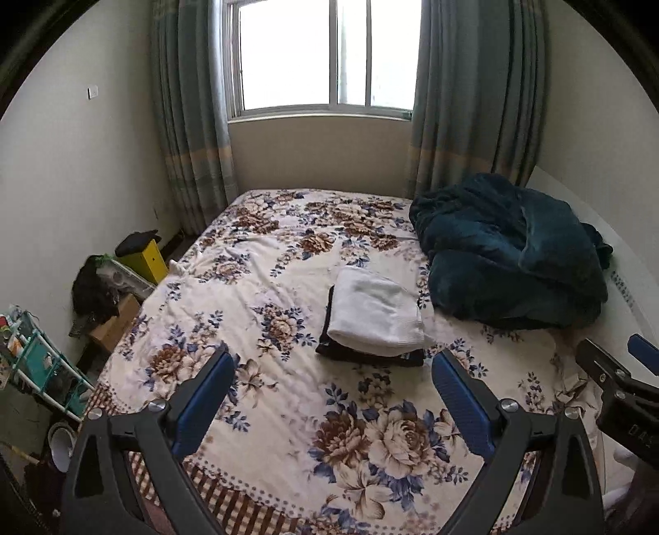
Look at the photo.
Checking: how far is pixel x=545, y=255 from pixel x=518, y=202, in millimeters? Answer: Somewhere around 299mm.
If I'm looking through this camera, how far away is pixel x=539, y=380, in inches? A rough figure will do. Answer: About 22in from the camera.
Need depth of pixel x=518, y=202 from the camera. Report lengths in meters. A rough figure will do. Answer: Depth: 0.75m.
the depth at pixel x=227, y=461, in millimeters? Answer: Looks like 422mm.
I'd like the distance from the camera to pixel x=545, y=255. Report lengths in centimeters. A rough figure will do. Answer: 56cm from the camera.
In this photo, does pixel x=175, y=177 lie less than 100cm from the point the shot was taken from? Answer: No
